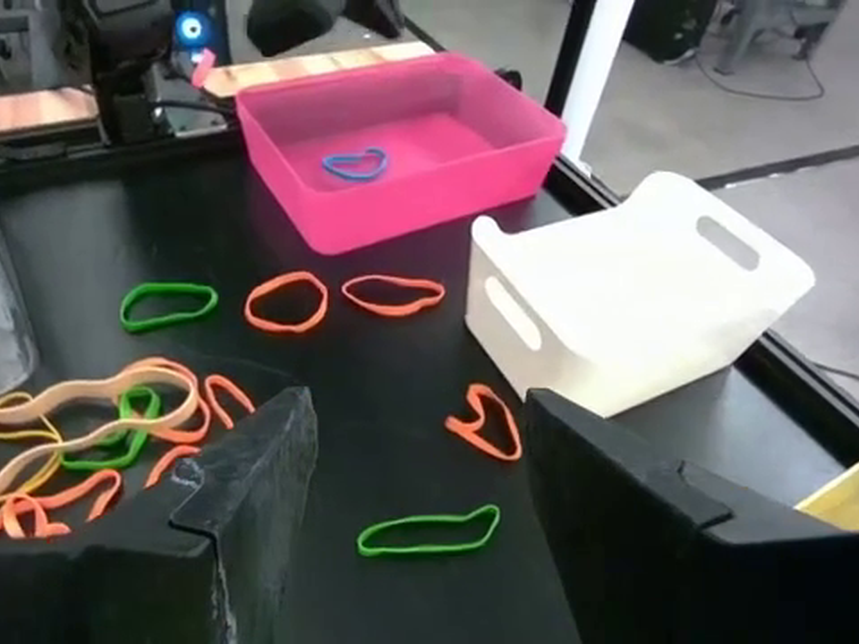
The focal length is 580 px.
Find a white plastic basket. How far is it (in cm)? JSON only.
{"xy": [630, 296], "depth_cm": 45.2}
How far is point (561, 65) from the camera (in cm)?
179.3
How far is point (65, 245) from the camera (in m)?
0.468
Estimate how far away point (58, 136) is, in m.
0.546
